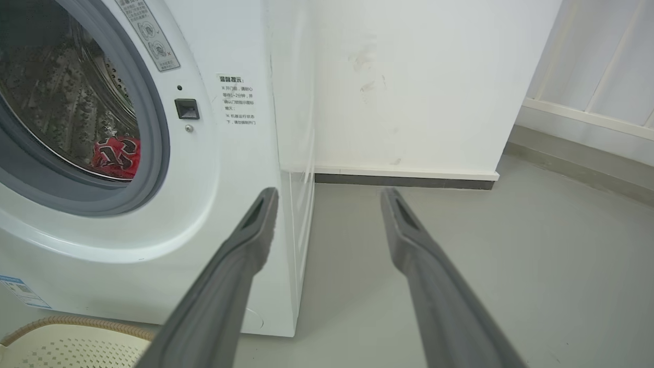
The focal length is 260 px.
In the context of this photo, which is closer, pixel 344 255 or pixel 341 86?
pixel 344 255

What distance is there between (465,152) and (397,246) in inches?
37.91

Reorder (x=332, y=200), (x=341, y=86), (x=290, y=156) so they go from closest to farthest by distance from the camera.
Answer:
(x=290, y=156) < (x=341, y=86) < (x=332, y=200)

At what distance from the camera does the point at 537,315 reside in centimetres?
57.4

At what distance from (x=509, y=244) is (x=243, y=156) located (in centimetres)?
82.0

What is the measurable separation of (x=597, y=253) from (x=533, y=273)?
250mm

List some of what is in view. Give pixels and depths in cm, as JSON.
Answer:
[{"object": "white wall", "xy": [411, 73], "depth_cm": 78.9}]

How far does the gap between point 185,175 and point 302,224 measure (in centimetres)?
29.3

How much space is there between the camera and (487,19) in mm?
694

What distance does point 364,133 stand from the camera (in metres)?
0.905

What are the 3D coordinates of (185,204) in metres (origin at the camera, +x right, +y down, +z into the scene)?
(-0.196, 0.028, 0.353)

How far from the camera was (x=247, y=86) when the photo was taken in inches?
9.45

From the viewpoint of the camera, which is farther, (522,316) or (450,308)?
(522,316)

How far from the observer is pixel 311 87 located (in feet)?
2.083

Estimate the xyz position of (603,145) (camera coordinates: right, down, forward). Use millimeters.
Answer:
(1320, -183, 1171)

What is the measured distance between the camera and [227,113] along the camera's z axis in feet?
0.837

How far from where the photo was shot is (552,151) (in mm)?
1158

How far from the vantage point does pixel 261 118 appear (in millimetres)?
257
